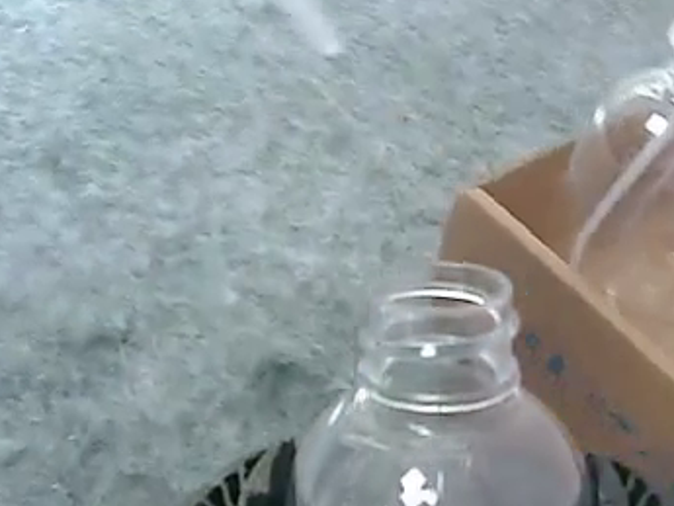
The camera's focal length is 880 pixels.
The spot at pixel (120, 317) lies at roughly 10.5 inches from the camera.
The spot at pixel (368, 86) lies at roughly 14.7 inches from the camera.
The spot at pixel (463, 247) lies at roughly 9.9 inches from the camera.
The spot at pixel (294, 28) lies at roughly 15.5 inches from the camera.
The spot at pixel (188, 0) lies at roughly 15.5 inches from the camera.
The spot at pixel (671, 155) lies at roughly 8.3 inches from the camera.
